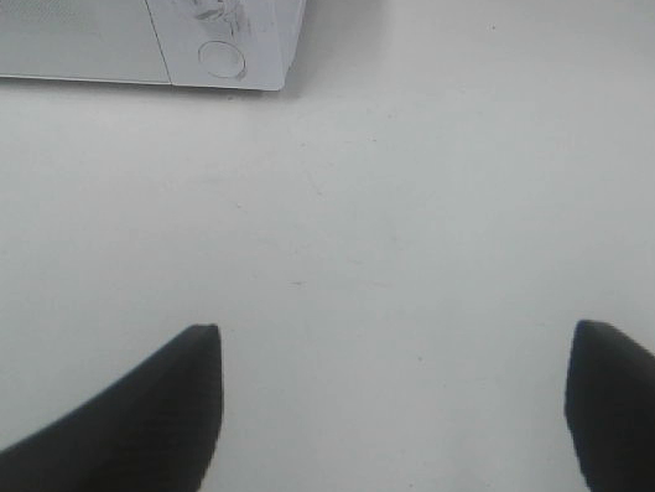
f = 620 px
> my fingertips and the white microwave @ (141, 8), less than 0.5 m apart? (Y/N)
Y
